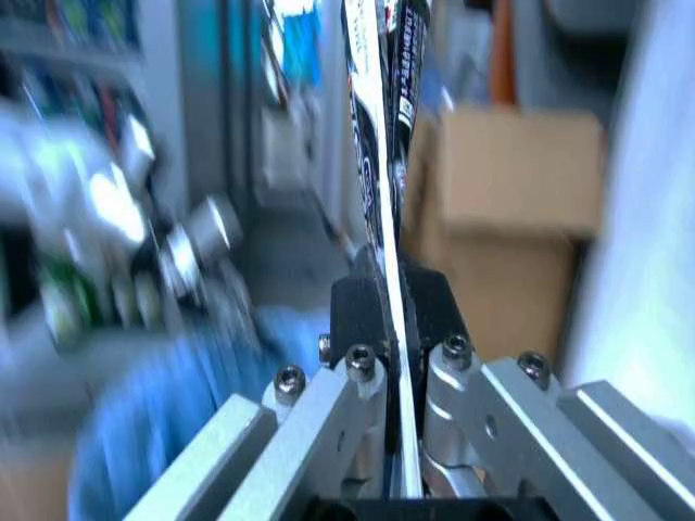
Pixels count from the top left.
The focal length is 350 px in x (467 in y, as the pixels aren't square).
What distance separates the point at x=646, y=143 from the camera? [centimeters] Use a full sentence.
From where the picture was taken, the point at x=646, y=143 is about 59.5 cm away.
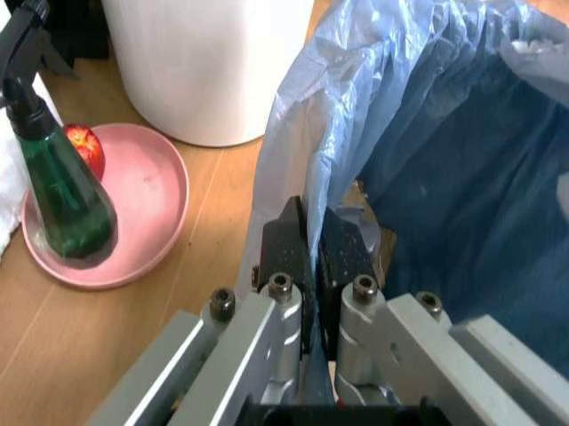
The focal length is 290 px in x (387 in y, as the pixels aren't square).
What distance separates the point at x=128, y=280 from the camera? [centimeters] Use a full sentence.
From where the picture was taken, the point at x=128, y=280 is about 38.3 cm away.
